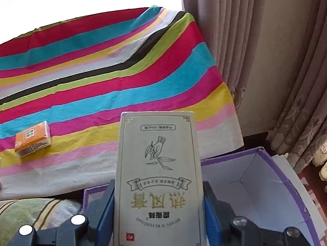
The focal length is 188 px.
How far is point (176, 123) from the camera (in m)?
0.12
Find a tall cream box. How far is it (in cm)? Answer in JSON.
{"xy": [158, 186], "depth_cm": 10.2}
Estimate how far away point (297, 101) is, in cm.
71.4
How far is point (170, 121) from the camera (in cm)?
12.2
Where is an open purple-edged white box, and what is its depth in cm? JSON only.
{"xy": [258, 177], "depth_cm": 30.8}
